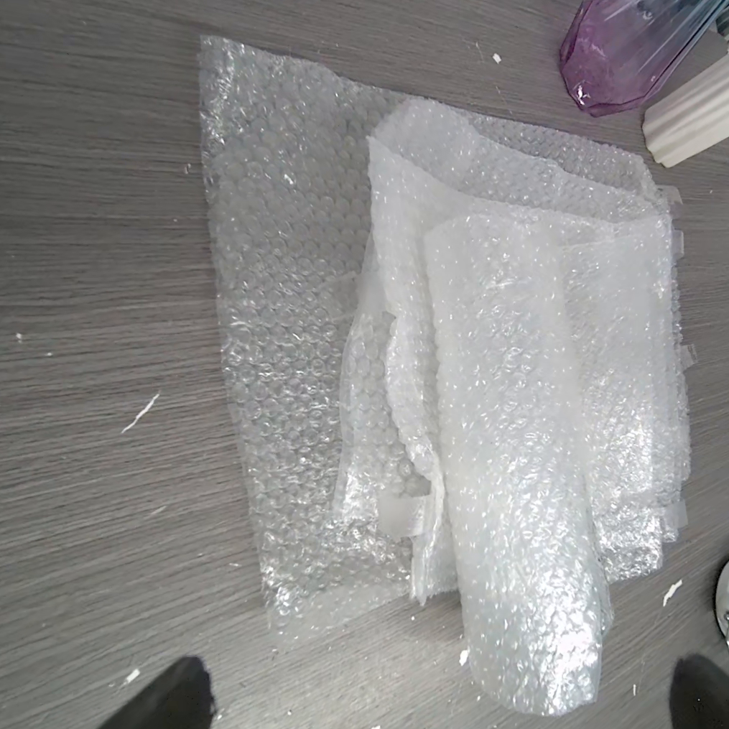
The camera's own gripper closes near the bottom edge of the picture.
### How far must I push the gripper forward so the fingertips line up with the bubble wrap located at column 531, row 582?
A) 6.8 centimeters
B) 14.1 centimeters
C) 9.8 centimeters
B) 14.1 centimeters

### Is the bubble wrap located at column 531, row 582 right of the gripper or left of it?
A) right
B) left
A) right

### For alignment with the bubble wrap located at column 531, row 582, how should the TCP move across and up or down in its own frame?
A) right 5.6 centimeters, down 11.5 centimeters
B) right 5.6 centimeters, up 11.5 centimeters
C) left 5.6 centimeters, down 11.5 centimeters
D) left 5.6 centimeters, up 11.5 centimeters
A) right 5.6 centimeters, down 11.5 centimeters

